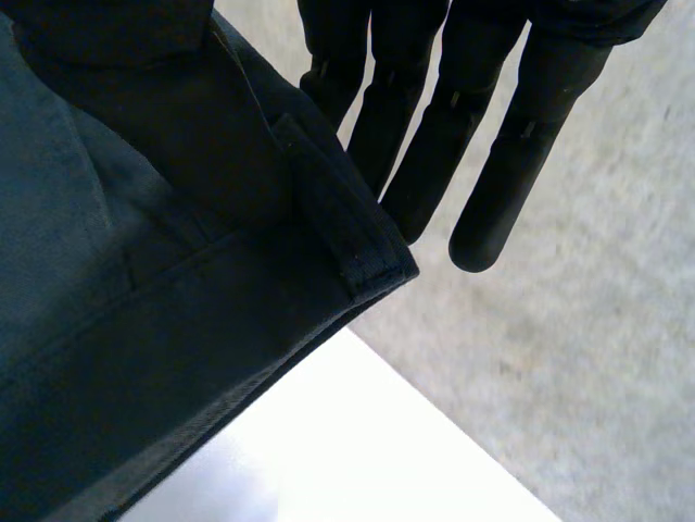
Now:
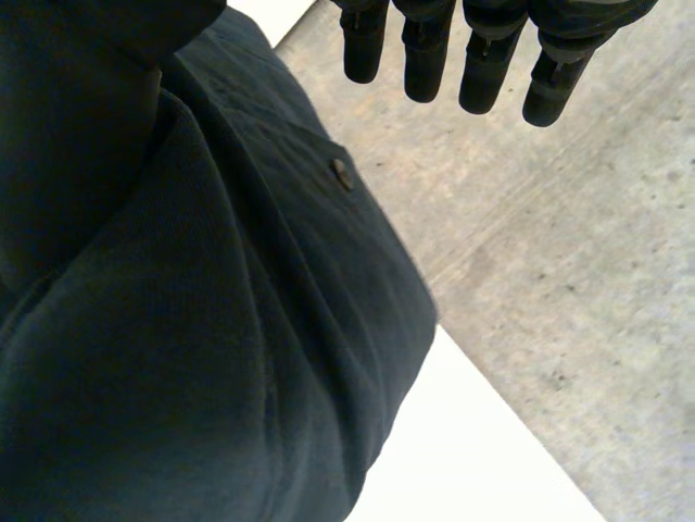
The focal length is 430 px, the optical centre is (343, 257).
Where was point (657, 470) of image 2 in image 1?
[455, 345]
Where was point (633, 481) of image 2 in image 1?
[439, 358]
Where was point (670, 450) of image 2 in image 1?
[464, 327]
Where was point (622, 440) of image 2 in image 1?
[428, 327]
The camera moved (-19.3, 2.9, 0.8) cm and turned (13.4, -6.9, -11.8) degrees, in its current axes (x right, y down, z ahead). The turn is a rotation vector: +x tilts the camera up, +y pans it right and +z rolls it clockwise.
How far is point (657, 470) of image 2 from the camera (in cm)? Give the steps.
Same point in image 1: (455, 345)
Lens distortion: small
Corrected for the turn = (455, 345) rotated by (-13.4, 6.9, 11.8) degrees = (490, 493)
Disparity in x = 490 − 657 = -167 px
Pixels from centre = 490 − 343 = 147 px
Depth = (focal length × move right − pixels from centre × move ahead) ÷ disparity = (430 × (-19.3) − 147 × 0.8) ÷ (-167) = (-8299 − 117.6) ÷ (-167) = -8416.6 ÷ (-167) = 50.4 cm
